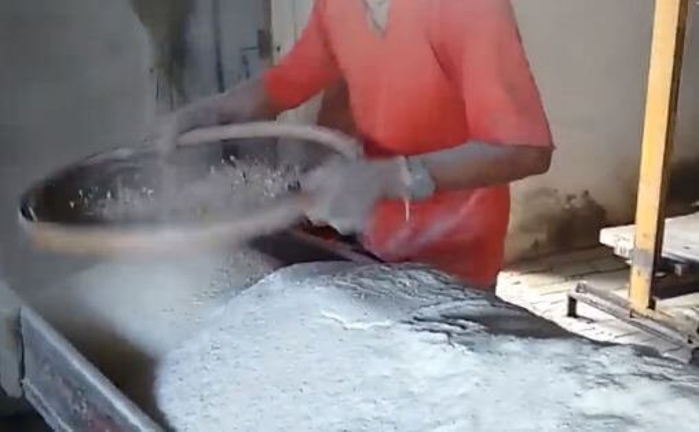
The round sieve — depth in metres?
2.95
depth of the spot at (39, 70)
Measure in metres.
2.89
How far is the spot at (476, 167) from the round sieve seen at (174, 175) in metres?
0.51
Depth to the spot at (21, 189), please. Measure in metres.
3.00
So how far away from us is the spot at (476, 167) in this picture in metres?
2.92
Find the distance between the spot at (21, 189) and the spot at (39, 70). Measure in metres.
0.23
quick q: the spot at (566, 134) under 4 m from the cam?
Yep
